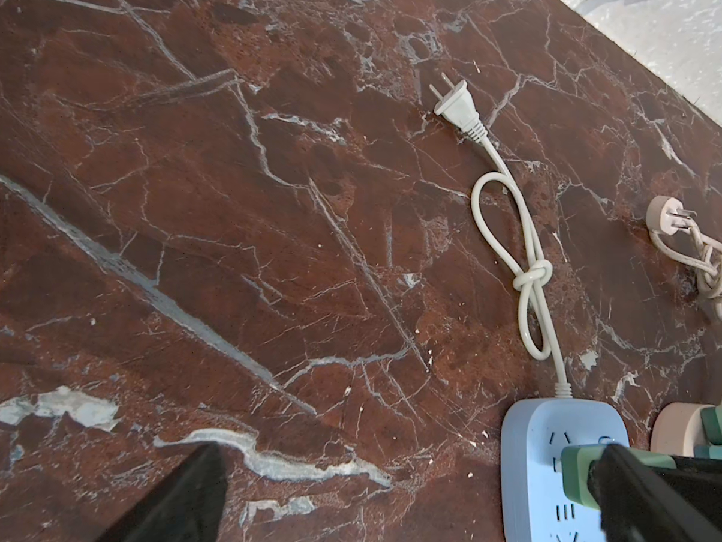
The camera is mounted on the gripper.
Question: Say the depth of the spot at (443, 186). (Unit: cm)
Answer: About 30.5 centimetres from the camera.

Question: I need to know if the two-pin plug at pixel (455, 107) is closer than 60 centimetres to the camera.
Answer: yes

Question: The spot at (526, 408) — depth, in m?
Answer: Depth: 0.266 metres.

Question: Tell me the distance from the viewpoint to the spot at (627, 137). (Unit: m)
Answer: 0.409 metres.

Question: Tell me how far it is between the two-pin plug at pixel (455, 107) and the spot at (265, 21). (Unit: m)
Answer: Just about 0.148 metres.

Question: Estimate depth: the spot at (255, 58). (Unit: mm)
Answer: 272 millimetres, roughly.

